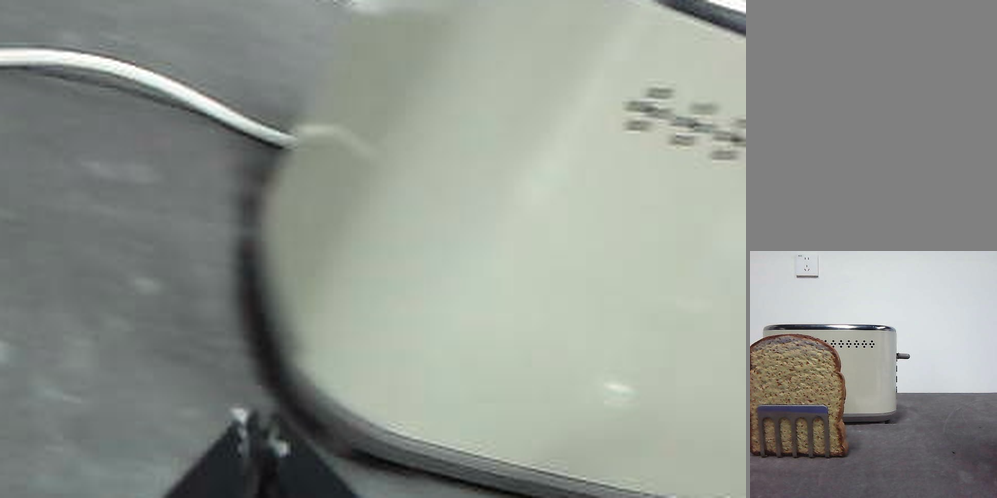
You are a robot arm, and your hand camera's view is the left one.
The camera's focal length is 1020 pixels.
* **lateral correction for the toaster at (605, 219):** right
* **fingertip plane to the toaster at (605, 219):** 144mm
